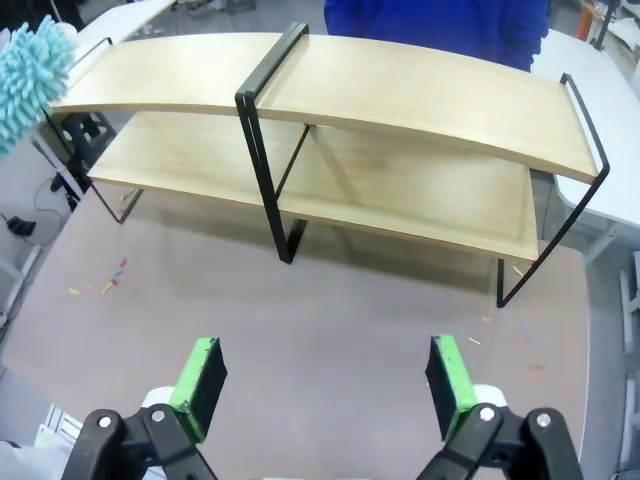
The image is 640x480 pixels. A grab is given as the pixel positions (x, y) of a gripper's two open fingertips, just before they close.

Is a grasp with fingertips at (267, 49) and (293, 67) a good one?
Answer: Yes

